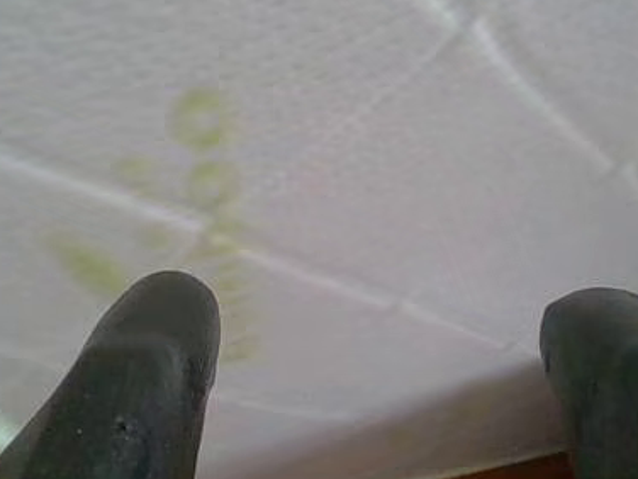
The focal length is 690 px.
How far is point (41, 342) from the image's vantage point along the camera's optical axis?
0.28 meters

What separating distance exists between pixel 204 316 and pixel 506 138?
161 millimetres

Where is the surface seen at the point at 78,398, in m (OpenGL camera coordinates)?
(-0.023, -0.015, -0.066)

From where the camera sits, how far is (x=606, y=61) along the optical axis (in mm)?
206

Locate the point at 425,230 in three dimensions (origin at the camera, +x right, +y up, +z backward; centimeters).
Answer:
(4.1, 0.3, -26.5)

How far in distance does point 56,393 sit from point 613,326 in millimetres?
64

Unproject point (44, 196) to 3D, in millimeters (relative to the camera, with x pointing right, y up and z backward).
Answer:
(-82, 13, -208)

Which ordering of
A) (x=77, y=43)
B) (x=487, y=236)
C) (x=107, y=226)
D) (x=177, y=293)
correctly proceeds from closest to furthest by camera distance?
(x=177, y=293), (x=77, y=43), (x=107, y=226), (x=487, y=236)

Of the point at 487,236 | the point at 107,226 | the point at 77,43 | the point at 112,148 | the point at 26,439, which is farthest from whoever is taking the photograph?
the point at 487,236

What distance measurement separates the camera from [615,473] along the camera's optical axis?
76 millimetres

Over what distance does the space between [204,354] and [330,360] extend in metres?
0.27

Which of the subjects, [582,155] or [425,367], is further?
[425,367]

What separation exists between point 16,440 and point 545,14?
0.17 metres

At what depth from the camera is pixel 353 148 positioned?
216 mm

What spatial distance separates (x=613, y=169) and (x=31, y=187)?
202 mm

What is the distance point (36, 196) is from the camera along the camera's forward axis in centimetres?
20.7

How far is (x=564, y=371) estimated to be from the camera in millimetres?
94

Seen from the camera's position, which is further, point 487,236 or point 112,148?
point 487,236

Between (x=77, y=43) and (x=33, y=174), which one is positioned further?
(x=33, y=174)

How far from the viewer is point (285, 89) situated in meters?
0.19

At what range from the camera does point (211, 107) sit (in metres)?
0.19

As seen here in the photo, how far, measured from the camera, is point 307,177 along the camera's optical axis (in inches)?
8.80
